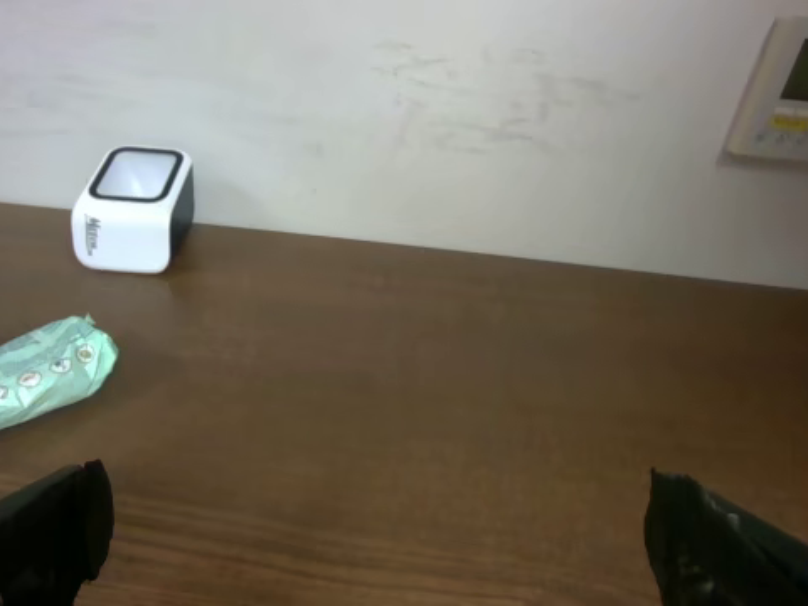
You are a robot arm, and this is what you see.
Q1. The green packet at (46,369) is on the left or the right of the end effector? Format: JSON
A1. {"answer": "left"}

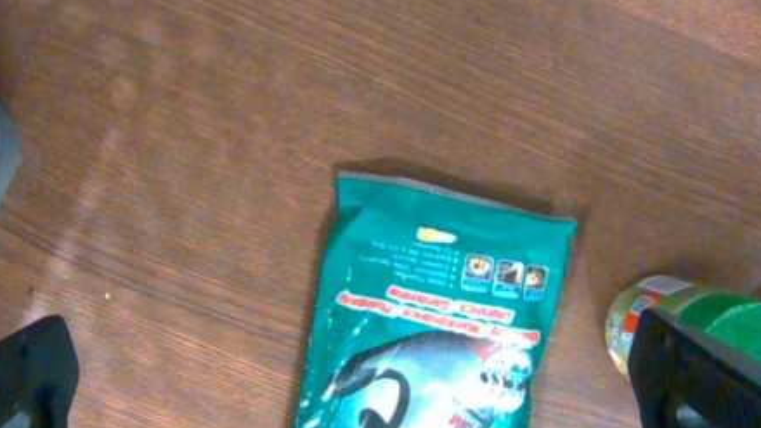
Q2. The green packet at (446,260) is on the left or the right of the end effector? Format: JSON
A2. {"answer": "right"}

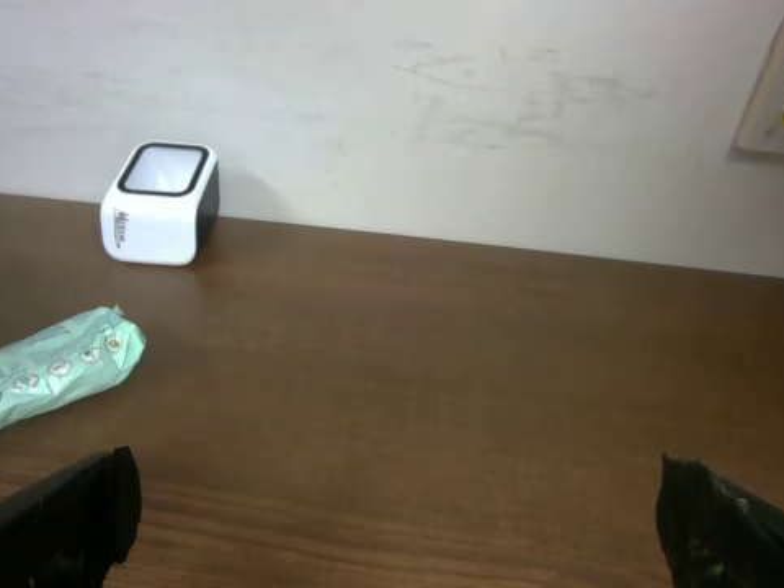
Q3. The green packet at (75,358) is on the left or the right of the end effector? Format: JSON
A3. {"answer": "left"}

